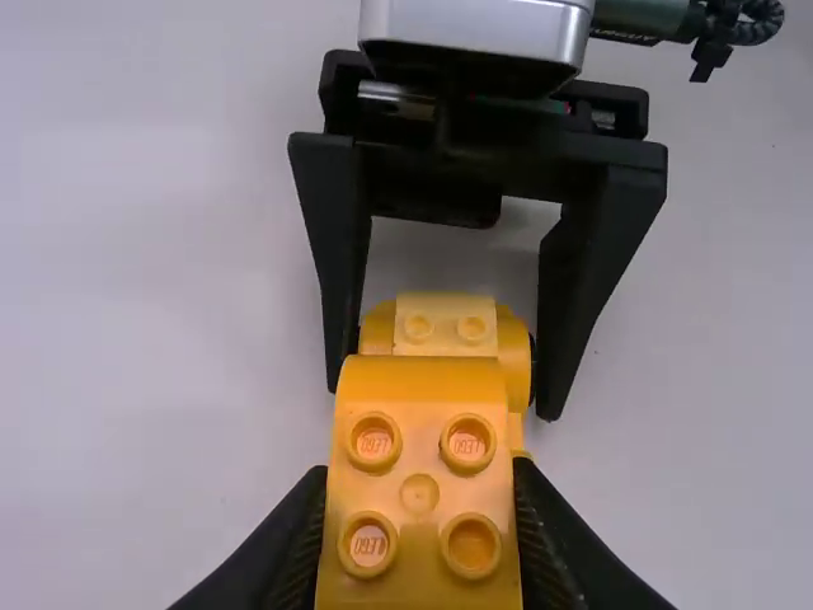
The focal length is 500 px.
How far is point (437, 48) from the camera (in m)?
0.100
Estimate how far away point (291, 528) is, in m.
0.068
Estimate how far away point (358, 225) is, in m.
0.154
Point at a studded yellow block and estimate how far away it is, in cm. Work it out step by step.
Pixel: (419, 511)
Opposite edges: (331, 450), (510, 456)
Apparent span = √((510 - 331)² + (456 - 450)²) = 179 px
Actual span ≈ 3.2 cm
Depth = focal length × actual span / apparent span = 500 × 3.2 / 179 = 8.9 cm
